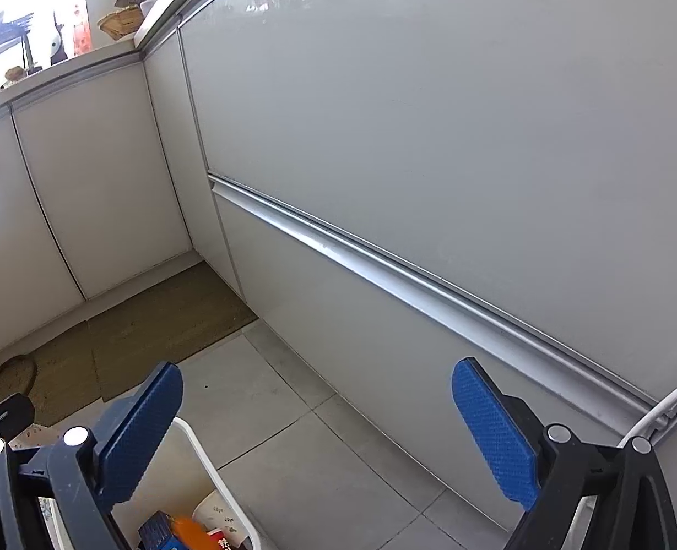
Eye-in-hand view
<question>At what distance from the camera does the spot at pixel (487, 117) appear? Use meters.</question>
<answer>0.174 meters</answer>
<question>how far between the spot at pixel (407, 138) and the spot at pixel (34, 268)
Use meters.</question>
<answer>1.046 meters</answer>
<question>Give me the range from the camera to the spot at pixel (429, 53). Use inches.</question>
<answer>7.0 inches</answer>
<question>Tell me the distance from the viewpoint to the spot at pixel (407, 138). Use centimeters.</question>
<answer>23.0 centimeters</answer>
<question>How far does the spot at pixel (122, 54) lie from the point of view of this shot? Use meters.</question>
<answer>0.636 meters</answer>
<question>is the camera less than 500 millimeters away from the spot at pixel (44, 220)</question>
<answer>nope</answer>
